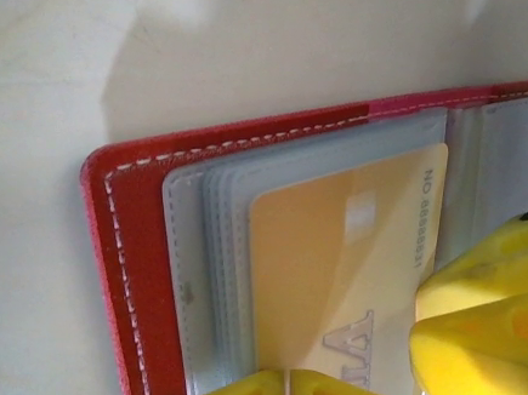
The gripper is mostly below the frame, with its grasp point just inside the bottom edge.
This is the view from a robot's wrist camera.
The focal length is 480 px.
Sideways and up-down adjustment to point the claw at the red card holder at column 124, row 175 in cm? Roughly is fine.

3 to the left; 5 up

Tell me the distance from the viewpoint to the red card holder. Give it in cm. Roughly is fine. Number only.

7

